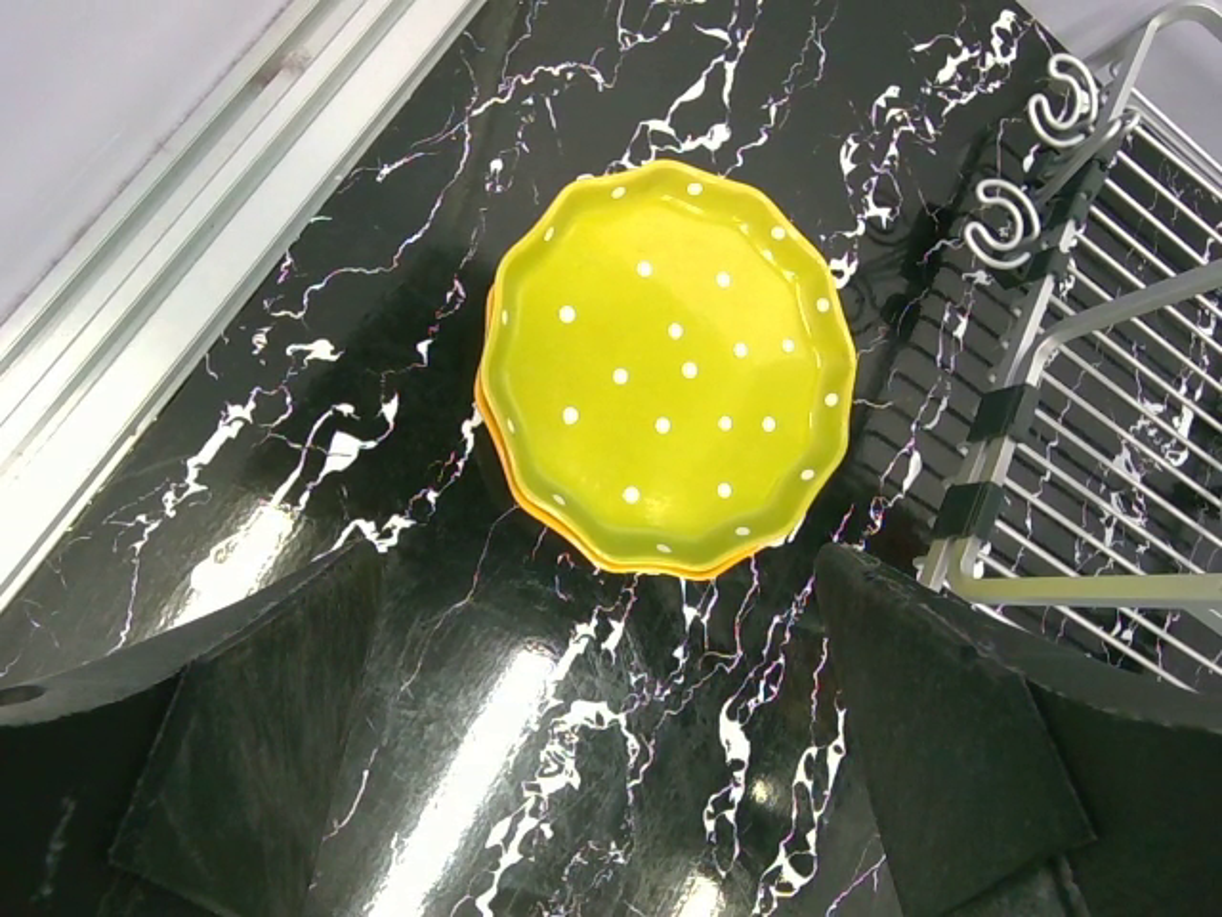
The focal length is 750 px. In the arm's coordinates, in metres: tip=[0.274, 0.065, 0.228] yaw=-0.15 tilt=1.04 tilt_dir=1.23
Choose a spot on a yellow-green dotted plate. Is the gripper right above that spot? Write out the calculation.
Yellow-green dotted plate: pixel (663, 390)
Where the gripper would land: (464, 566)
Error right in the picture: about 0.090 m
Error up in the picture: about 0.087 m
Picture right, in the arm's axes = (cos(yaw), sin(yaw)) = (cos(-0.15), sin(-0.15)) = (0.989, -0.149)
Picture up, in the arm's axes = (-sin(yaw), cos(yaw)) = (0.149, 0.989)
Move = error right * picture right + error up * picture up = 0.090 * (0.989, -0.149) + 0.087 * (0.149, 0.989) = (0.102, 0.073) m
Goal = tip + move = (0.274, 0.065) + (0.102, 0.073) = (0.376, 0.138) m
Distance to move = sqrt(0.102^2 + 0.073^2) = 0.125 m
Lined up (within 0.02 m)? 0.125 >= 0.02, so no
